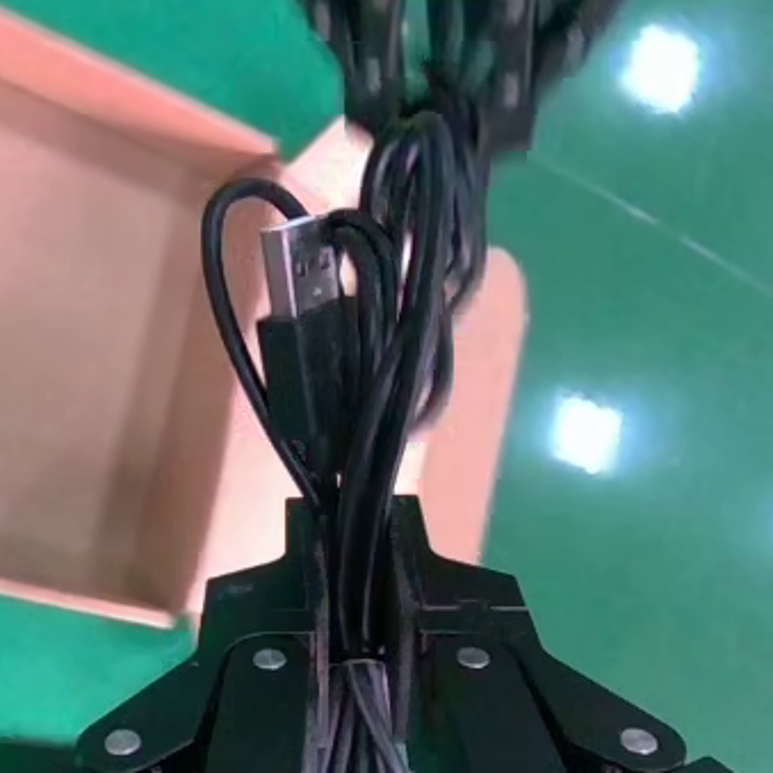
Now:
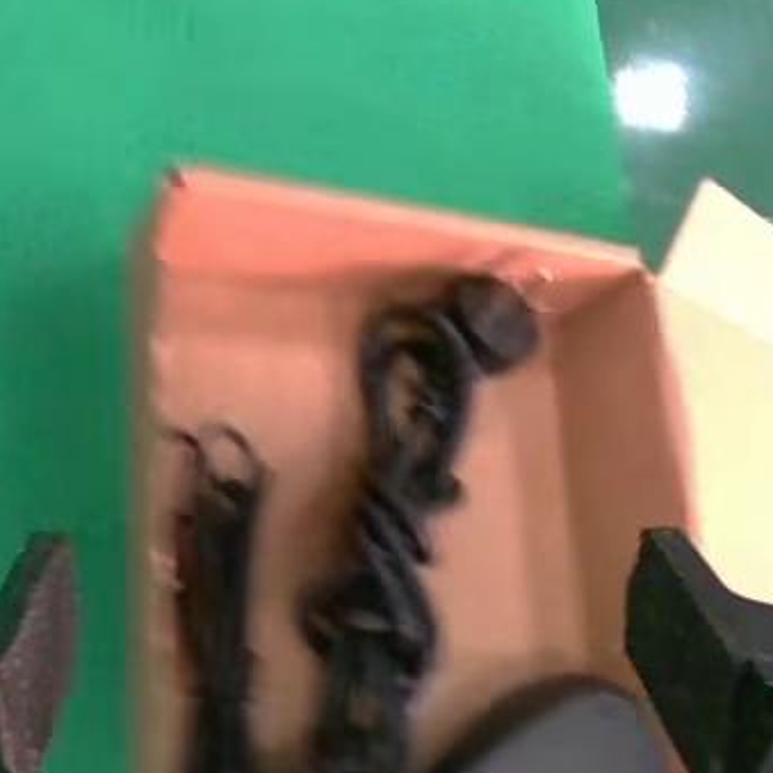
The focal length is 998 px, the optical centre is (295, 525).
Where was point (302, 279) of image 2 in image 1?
[25, 84]
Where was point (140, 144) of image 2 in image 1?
out of view
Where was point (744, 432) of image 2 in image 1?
hidden
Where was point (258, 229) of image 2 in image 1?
out of view
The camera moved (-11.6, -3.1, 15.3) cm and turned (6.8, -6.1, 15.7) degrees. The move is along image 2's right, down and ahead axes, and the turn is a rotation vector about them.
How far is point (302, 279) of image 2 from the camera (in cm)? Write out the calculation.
In image 1: (25, 84)
Lens distortion: small
Without the rotation = (25, 84) rotated by (-6.8, 6.1, -15.7) degrees = (58, 296)
Shift in x = 58 - 302 = -244 px
Pixels from centre = 58 - 295 = -237 px
Depth = (focal length * move right - pixels from centre * move ahead) / shift = (998 * (-11.6) - (-237) * 15.3) / (-244) = (-11576.8 - (-3626.1)) / (-244) = -7950.7 / (-244) = 32.6 cm
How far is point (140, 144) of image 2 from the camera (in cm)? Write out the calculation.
In image 1: out of view, so can't triangulate
Depth by eye ~ 32.5 cm
